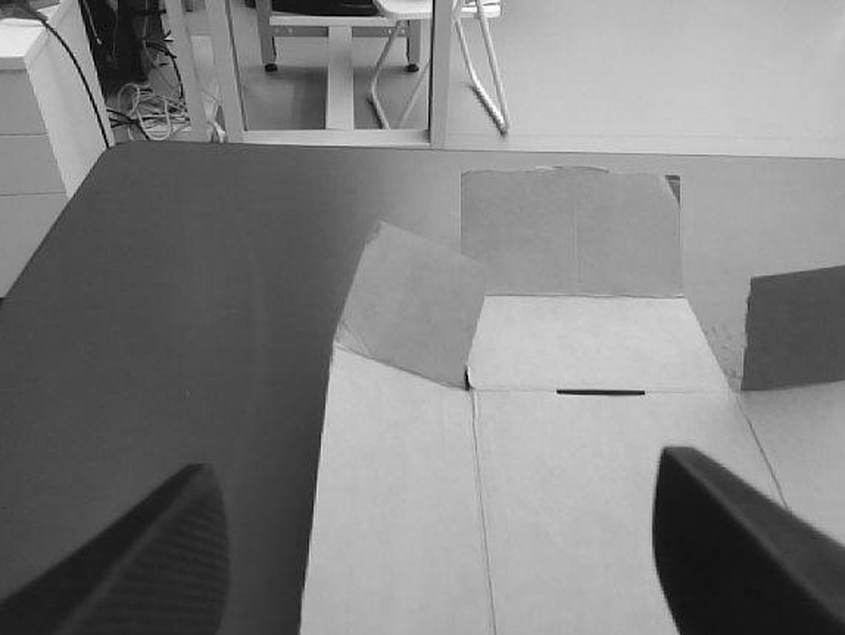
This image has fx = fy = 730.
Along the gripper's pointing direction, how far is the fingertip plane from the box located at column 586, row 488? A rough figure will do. 27 cm
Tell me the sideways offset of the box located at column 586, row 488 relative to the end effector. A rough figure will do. Right by 9 cm
